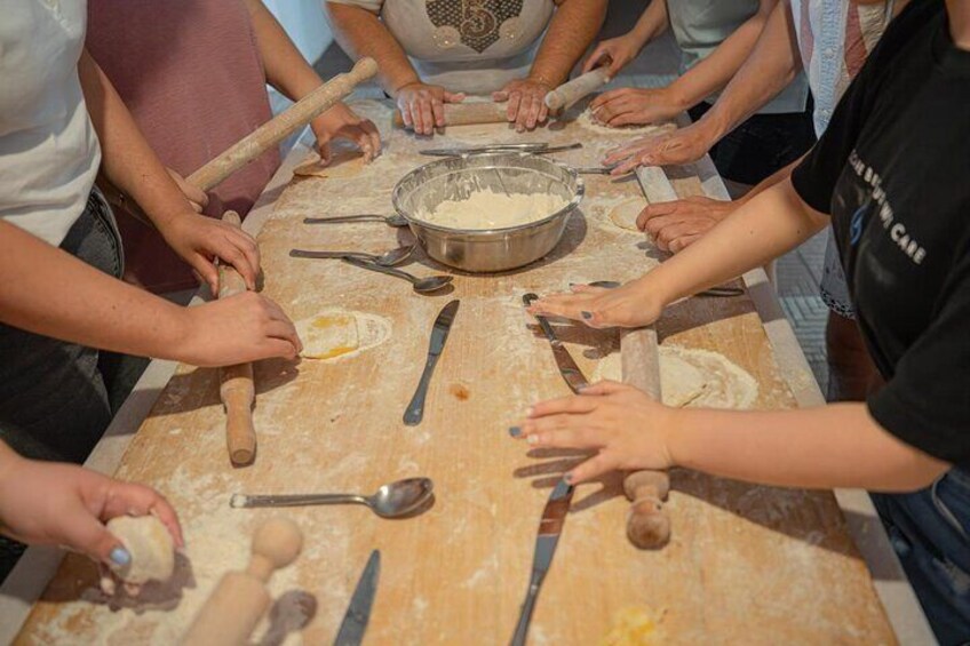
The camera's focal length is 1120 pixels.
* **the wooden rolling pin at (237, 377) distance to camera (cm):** 128
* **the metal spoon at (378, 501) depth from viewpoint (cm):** 113
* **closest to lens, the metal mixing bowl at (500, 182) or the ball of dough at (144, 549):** ball of dough
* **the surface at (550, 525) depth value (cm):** 109
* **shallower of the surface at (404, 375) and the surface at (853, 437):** surface at (853, 437)
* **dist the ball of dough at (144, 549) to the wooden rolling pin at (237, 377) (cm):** 30
